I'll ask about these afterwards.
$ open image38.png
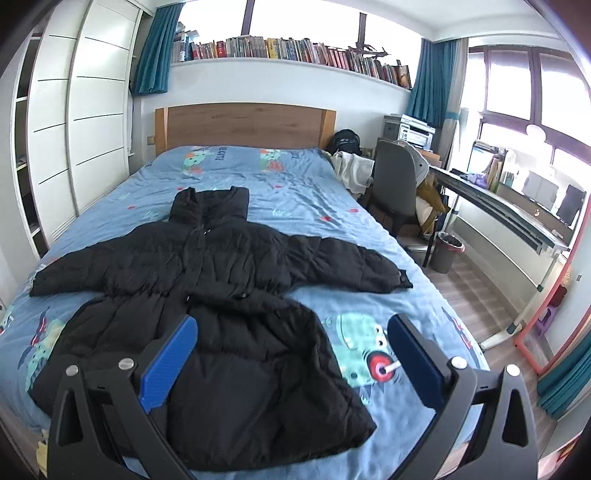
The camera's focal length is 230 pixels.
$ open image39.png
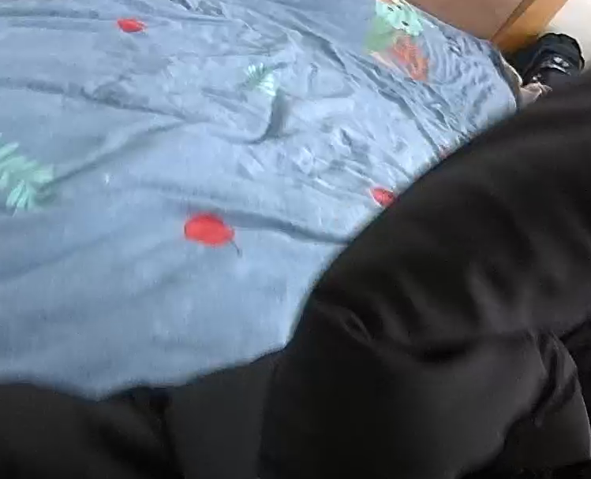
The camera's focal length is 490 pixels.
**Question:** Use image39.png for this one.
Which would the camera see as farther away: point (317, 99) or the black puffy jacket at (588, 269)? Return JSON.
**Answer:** {"answer": "point (317, 99)"}

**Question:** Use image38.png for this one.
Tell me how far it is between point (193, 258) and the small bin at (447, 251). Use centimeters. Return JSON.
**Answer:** {"answer_cm": 172}

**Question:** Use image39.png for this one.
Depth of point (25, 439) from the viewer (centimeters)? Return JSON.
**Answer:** {"answer_cm": 15}

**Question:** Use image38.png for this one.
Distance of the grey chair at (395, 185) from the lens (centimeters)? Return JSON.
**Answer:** {"answer_cm": 135}

